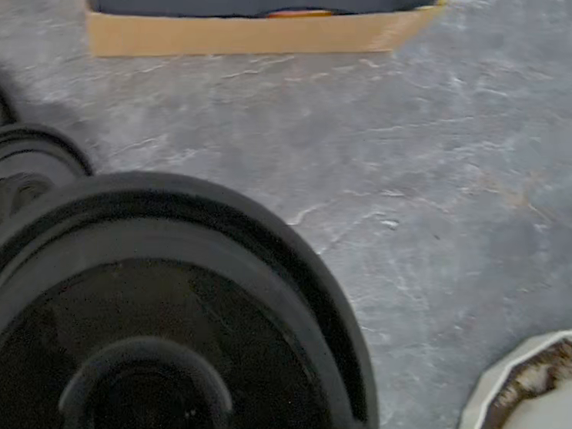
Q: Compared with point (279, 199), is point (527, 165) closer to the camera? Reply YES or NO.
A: NO
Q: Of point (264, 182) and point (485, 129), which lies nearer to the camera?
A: point (264, 182)
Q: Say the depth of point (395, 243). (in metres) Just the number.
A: 0.363
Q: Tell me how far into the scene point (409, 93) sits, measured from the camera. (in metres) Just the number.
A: 0.380
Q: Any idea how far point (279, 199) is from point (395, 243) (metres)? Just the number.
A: 0.078
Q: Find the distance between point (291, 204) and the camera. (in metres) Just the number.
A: 0.342
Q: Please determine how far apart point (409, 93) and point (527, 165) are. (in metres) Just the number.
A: 0.089
